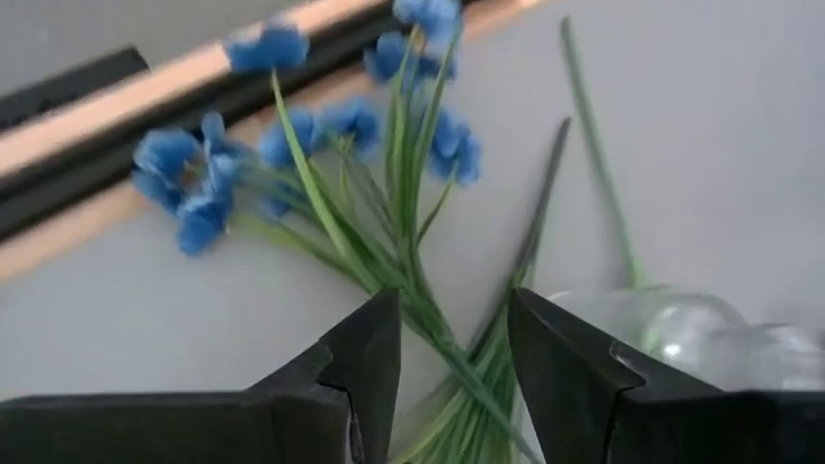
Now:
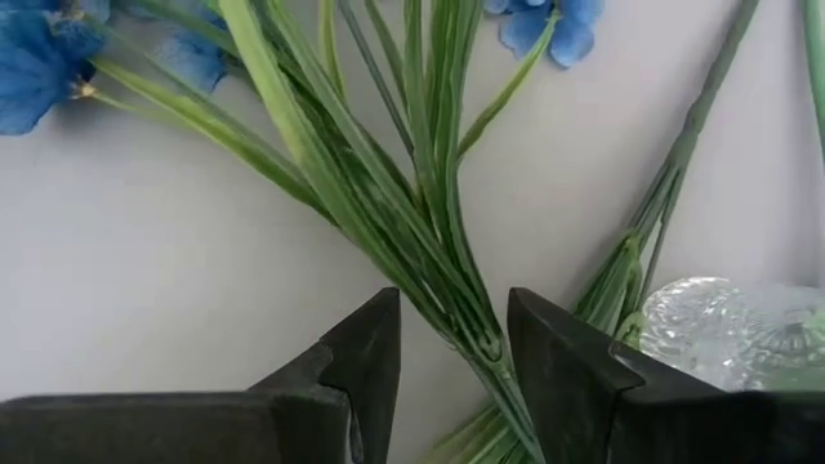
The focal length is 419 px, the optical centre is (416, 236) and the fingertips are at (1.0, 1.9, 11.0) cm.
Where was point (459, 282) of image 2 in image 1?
[425, 311]
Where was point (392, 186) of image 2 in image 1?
[386, 262]
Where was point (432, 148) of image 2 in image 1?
[405, 240]
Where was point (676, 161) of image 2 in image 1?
[534, 231]
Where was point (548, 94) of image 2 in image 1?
[460, 202]
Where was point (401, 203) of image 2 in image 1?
[392, 270]
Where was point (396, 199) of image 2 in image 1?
[390, 268]
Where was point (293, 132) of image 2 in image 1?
[338, 238]
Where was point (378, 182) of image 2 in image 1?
[380, 261]
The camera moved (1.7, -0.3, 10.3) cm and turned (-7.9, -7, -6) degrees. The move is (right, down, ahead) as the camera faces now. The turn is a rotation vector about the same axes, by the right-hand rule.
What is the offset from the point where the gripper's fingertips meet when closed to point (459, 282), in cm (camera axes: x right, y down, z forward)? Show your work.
In image 1: (425, 311)
Lens distortion: small
Corrected for the turn = (425, 311) rotated by (7.9, 7, 6) degrees = (471, 256)
Disparity in y = 256 - 282 = -26 px
Pixels from centre = 256 - 236 = 20 px
Depth = (focal length * move down - pixels from centre * move ahead) / disparity = (419 * (-0.3) - 20 * 10.3) / (-26) = (-125.7 - 206) / (-26) = -331.7 / (-26) = 12.8 cm
Right of the camera = (x - centre x) * depth / focal length = (459 - 416) * 12.8 / 419 = 1.3 cm
Down from the camera = (y - centre y) * depth / focal length = (282 - 236) * 12.8 / 419 = 1.4 cm
From the fingertips = (right, down, depth) - fingertips = (1.3, 1.4, 12.8) - (1.0, 1.9, 11.0) = (0.3, -0.5, 1.8) cm
Is that point where the fingertips would close? no
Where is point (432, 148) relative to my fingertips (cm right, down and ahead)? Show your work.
In image 1: (405, 240)
Lens distortion: small
Corrected for the turn = (405, 240) rotated by (7.9, 7, 6) degrees = (459, 183)
Disparity in y = 183 - 148 = 35 px
Pixels from centre = 183 - 236 = -53 px
Depth = (focal length * move down - pixels from centre * move ahead) / disparity = (419 * (-0.3) - (-53) * 10.3) / 35 = (-125.7 - (-545.9)) / 35 = 420.2 / 35 = 12.0 cm
Right of the camera = (x - centre x) * depth / focal length = (432 - 416) * 12.0 / 419 = 0.5 cm
Down from the camera = (y - centre y) * depth / focal length = (148 - 236) * 12.0 / 419 = -2.5 cm
From the fingertips = (right, down, depth) - fingertips = (0.5, -2.5, 12.0) - (1.0, 1.9, 11.0) = (-0.5, -4.4, 1.0) cm
Is that point where the fingertips would close? no
